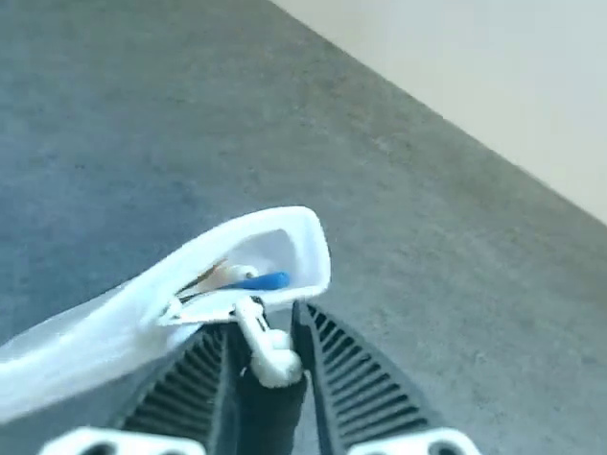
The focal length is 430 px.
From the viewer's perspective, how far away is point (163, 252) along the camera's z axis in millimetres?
308

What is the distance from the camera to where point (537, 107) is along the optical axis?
0.429m

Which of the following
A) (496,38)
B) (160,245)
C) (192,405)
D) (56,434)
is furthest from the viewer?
(496,38)

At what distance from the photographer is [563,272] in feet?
1.273

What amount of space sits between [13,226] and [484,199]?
0.380 m

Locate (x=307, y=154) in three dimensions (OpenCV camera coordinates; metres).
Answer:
(0.003, -0.064, 0.377)

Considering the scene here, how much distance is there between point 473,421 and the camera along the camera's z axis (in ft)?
1.000

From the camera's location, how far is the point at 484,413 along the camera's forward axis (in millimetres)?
310

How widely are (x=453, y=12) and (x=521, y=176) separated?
0.172 meters

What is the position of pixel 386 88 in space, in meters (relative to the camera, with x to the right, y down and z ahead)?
(0.085, -0.141, 0.439)

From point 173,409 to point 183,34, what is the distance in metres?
0.401

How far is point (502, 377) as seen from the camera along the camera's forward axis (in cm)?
32.6

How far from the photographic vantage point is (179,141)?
0.355 metres

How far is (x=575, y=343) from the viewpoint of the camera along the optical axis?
14.07 inches

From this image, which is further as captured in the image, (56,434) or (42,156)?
(42,156)

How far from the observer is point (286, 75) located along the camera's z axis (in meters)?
0.415

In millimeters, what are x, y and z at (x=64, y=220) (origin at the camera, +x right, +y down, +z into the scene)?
(-165, -5, 306)

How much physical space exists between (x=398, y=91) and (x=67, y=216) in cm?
32.2

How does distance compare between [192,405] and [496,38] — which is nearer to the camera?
[192,405]

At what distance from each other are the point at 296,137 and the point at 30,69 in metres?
0.222

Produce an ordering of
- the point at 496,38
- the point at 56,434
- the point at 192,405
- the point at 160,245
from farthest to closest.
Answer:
the point at 496,38, the point at 160,245, the point at 56,434, the point at 192,405

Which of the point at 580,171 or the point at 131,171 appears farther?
the point at 580,171
